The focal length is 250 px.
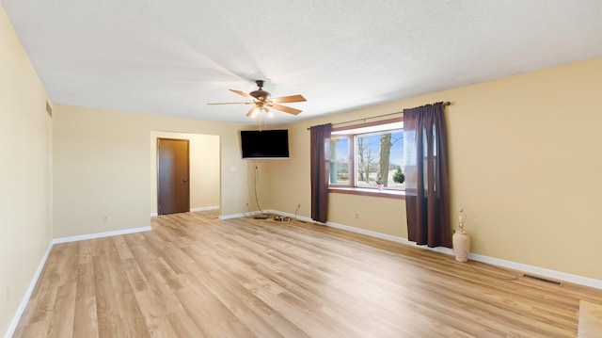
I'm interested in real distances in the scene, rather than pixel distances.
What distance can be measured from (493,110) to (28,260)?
18.8ft

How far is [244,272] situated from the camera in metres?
3.12

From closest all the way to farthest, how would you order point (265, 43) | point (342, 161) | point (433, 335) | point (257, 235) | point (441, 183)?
point (433, 335), point (265, 43), point (441, 183), point (257, 235), point (342, 161)

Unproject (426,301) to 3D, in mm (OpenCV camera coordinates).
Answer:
(1208, 1275, 2395)

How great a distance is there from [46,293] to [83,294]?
401 mm

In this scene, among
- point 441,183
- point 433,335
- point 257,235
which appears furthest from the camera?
point 257,235

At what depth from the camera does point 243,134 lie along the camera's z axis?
21.2ft

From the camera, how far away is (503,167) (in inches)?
128

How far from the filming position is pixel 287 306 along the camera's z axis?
2.34 m

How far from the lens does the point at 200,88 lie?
11.5 feet

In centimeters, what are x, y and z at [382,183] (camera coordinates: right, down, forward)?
(165, 29, 504)

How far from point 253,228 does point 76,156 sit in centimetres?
352

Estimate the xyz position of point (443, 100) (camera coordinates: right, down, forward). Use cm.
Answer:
(216, -104, 377)

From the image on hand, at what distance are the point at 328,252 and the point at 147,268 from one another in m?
2.49

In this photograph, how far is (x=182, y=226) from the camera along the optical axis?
5.61 metres

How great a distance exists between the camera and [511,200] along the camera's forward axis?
3193 millimetres

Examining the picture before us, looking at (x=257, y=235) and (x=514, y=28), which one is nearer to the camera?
(x=514, y=28)

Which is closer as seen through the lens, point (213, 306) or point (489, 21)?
point (489, 21)

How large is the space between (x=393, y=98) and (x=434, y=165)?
1.26m

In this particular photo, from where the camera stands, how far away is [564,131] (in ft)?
9.27

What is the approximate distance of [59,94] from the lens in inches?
149

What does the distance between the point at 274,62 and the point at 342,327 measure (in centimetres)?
259

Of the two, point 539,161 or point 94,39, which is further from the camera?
point 539,161
